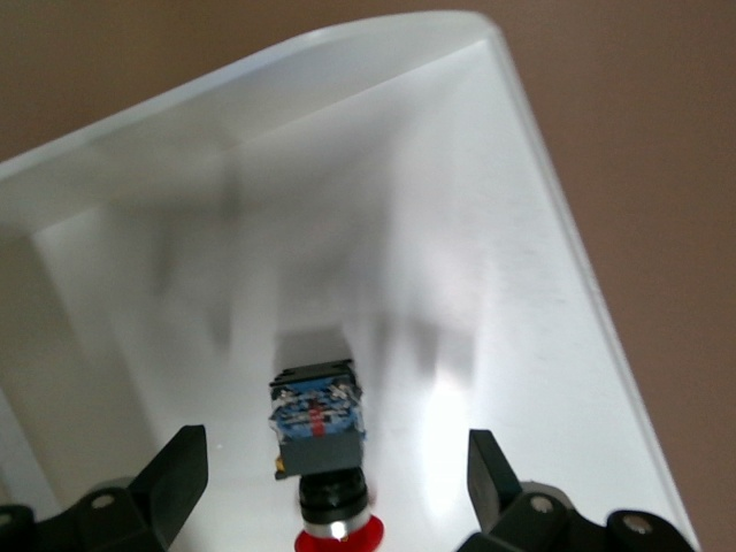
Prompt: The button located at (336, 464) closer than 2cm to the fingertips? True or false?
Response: False.

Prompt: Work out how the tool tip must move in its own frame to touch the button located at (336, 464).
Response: 0.4cm left, 2.4cm down, 2.5cm forward.

